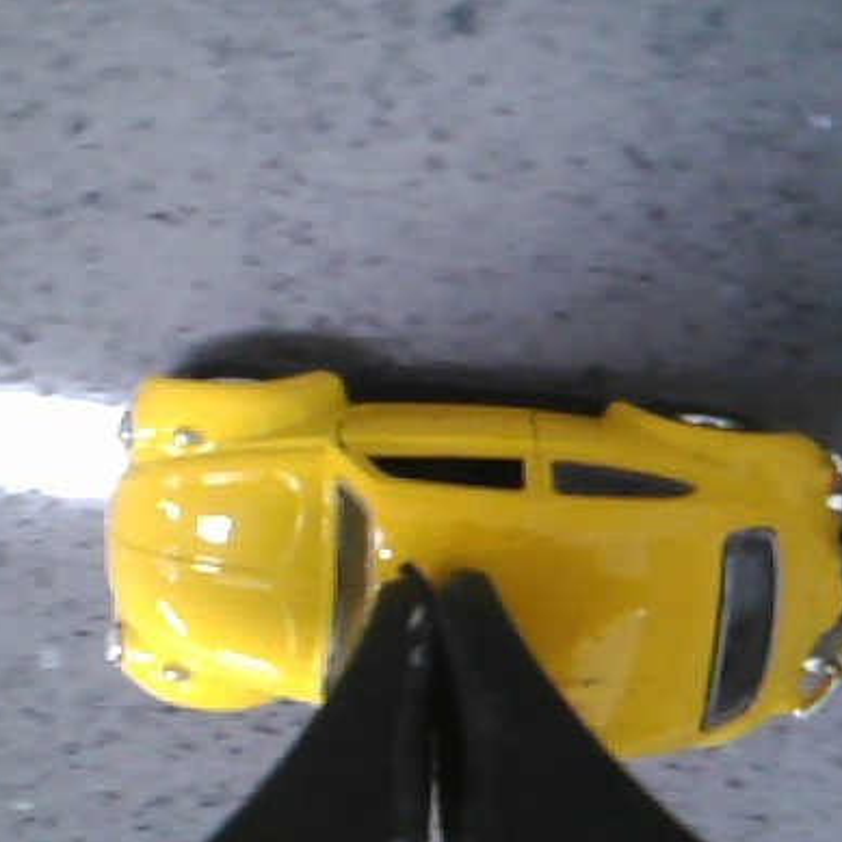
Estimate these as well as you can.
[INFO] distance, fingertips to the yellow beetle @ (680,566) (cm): 3.0
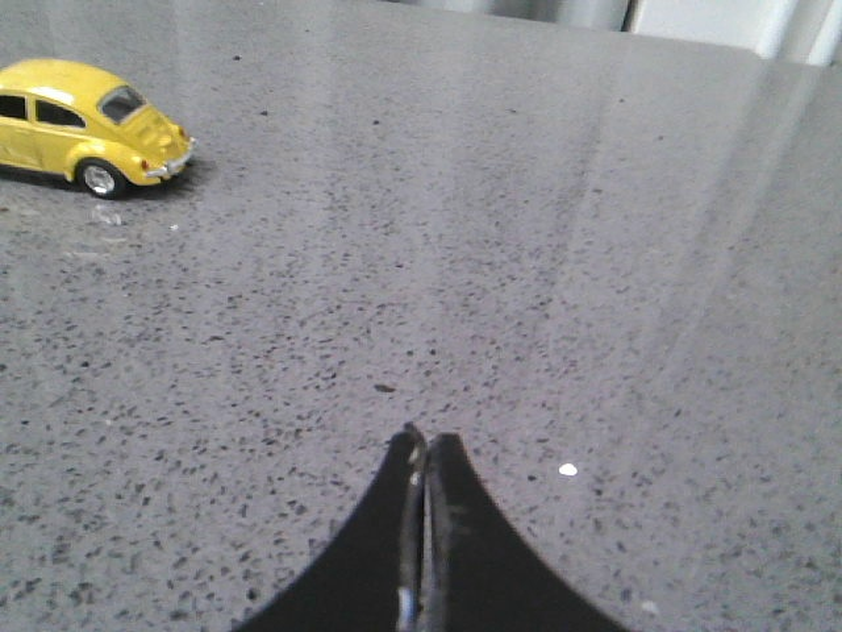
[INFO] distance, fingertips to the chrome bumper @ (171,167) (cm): 19.6
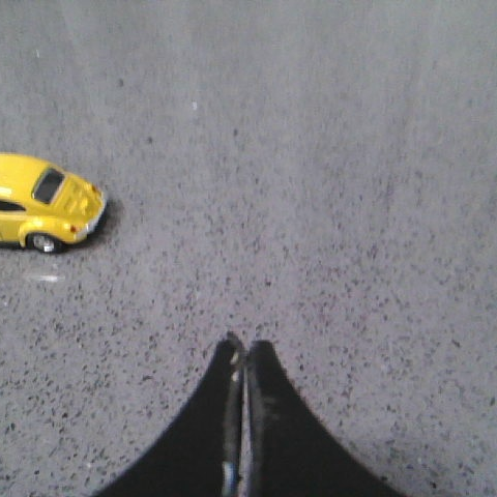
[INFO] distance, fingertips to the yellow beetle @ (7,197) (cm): 19.5
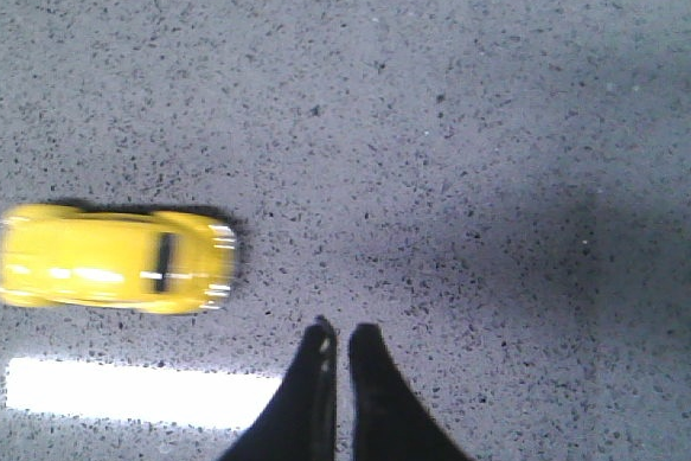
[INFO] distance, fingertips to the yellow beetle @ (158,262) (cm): 14.7
